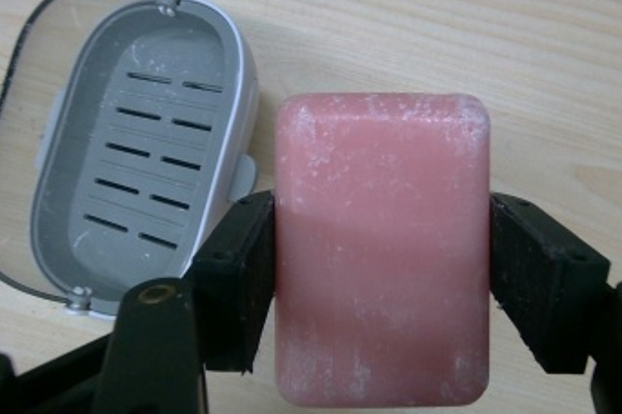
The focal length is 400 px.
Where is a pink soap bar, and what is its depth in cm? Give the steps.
Location: (384, 158)
Opposite edges: (277, 250), (488, 250)
Apparent size = 488 - 277 = 211 px
Actual size: about 4.4 cm
Distance = focal length * actual size / apparent size = 400 * 4.4 / 211 = 8.3 cm
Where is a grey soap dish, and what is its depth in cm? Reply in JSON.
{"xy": [142, 167], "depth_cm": 16.8}
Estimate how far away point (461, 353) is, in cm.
8.0
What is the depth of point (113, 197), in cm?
16.9
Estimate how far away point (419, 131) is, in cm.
8.0
